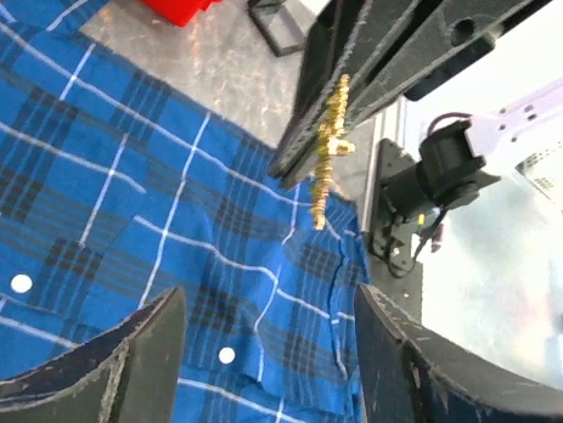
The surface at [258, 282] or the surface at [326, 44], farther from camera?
Probably the surface at [258, 282].
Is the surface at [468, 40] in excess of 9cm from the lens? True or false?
True
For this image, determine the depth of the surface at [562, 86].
I'd say 47cm.
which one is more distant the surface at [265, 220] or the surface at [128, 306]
The surface at [265, 220] is more distant.
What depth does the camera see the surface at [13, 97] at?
Its depth is about 38cm.
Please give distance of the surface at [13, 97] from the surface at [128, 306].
Around 19cm.
